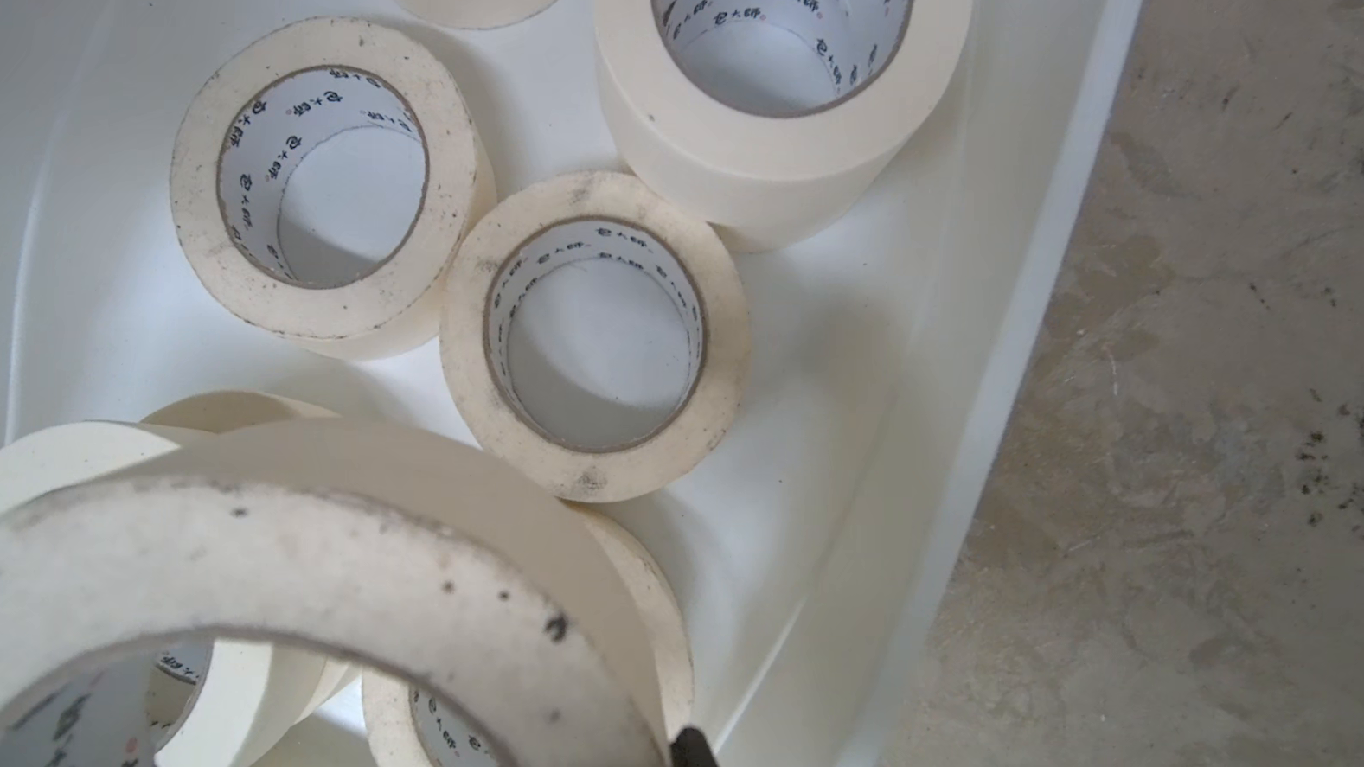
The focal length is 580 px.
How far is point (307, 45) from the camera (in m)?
0.220
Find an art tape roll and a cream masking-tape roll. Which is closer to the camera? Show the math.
Art tape roll: at (765, 148), depth ≈ 17.5 cm
Cream masking-tape roll: at (350, 537), depth ≈ 6.6 cm
Compare the depths: 6.6 < 17.5
Closer: cream masking-tape roll
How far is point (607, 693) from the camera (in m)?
0.071
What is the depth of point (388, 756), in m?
0.201
